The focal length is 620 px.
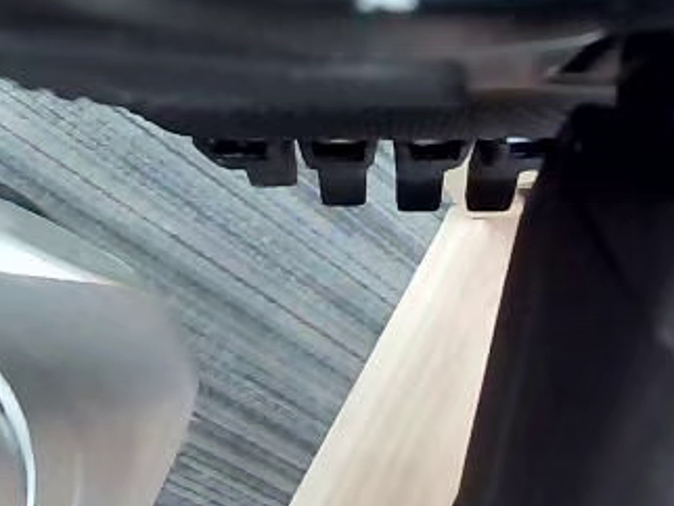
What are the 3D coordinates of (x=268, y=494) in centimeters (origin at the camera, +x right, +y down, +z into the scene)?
(-6.7, 24.5, 65.7)

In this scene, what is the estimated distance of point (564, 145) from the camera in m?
0.056

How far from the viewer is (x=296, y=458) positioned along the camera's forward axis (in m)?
0.670

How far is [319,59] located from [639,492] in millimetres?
43

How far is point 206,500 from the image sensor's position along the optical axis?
62.9 centimetres

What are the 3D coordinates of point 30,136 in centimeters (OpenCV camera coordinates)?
(-25.5, -9.7, 54.3)

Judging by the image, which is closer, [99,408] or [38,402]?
[38,402]

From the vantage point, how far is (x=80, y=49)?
0.057 m

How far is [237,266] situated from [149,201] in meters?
0.104

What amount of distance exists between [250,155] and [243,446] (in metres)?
0.554

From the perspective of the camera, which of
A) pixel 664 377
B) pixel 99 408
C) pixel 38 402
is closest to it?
pixel 664 377

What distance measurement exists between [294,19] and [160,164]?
0.570 m

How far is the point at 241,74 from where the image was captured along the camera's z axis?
0.190ft

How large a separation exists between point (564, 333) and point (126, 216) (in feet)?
1.875

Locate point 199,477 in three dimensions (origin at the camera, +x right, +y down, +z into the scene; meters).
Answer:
(-0.129, 0.215, 0.624)

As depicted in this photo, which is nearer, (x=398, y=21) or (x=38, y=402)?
(x=398, y=21)

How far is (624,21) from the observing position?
0.156 feet

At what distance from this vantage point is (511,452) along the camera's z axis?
0.188 ft

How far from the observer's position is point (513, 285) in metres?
0.062

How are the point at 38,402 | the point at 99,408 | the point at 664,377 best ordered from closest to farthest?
1. the point at 664,377
2. the point at 38,402
3. the point at 99,408

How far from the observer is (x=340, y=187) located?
15.6 centimetres

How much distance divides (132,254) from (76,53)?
55.4 cm
